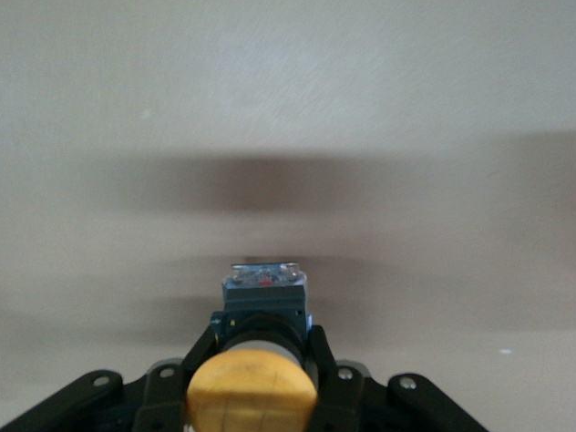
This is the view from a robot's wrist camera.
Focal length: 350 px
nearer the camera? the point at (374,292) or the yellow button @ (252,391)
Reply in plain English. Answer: Pretty sure it's the yellow button @ (252,391).
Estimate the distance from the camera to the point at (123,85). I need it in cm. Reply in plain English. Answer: Somewhere near 16.7 centimeters.
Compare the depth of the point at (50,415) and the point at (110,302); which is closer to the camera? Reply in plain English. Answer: The point at (50,415) is nearer.
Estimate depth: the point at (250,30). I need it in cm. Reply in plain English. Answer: The point at (250,30) sits about 16.2 centimeters away.
